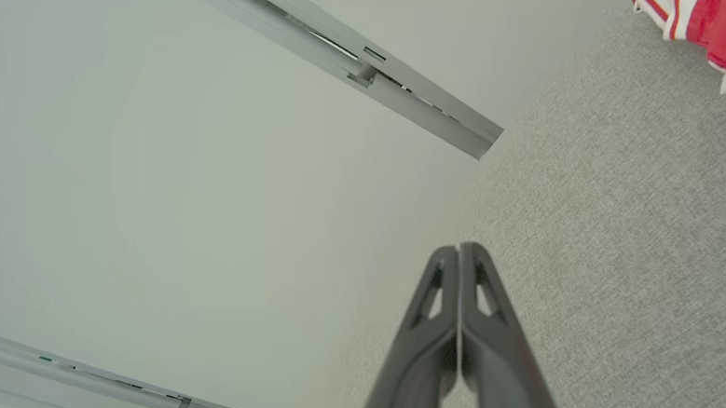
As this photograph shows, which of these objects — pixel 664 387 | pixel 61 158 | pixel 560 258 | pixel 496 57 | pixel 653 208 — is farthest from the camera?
pixel 61 158

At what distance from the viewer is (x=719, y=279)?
0.513 feet

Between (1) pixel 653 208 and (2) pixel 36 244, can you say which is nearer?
(1) pixel 653 208

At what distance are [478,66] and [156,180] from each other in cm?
60.5

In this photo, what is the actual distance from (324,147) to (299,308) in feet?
1.364

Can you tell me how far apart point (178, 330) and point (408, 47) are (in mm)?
854

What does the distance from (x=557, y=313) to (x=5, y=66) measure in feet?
3.009

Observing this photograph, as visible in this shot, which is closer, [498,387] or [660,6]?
[498,387]

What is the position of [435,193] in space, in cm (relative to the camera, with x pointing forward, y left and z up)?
(83.2, -13.4, 1.9)

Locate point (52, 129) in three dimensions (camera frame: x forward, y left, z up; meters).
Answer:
(0.865, 0.516, 0.123)

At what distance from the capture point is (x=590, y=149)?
270 millimetres

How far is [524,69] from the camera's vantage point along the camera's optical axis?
0.683 m

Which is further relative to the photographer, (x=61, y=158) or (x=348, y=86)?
(x=61, y=158)

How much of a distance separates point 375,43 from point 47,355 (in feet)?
3.758

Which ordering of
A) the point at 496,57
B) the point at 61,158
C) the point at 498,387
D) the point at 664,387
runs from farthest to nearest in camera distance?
the point at 61,158 → the point at 496,57 → the point at 664,387 → the point at 498,387

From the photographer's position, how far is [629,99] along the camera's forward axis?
0.841ft

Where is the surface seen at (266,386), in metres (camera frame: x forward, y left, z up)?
(1.240, 0.248, -0.478)

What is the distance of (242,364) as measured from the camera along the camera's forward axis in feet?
3.927

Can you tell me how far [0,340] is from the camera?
1237 mm

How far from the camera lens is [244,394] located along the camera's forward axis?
4.177 feet

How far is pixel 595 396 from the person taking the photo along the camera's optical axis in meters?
0.187

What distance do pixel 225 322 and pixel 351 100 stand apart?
0.638m

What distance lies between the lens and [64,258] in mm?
1043
